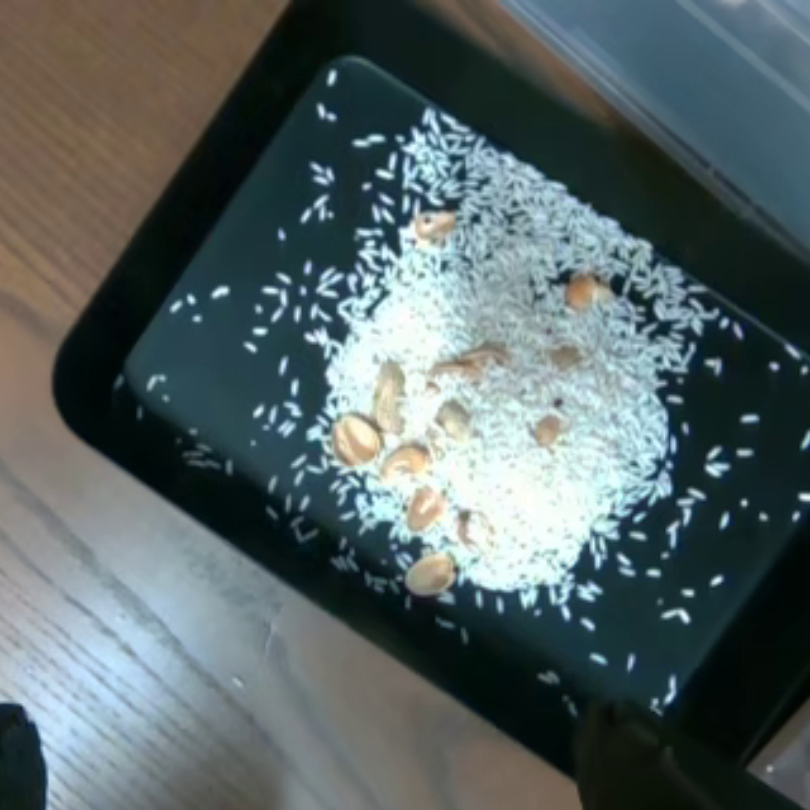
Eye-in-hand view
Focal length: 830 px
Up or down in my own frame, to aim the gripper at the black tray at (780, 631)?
down

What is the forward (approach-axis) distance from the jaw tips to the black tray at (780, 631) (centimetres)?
16.5

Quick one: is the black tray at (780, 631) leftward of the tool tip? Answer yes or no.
No

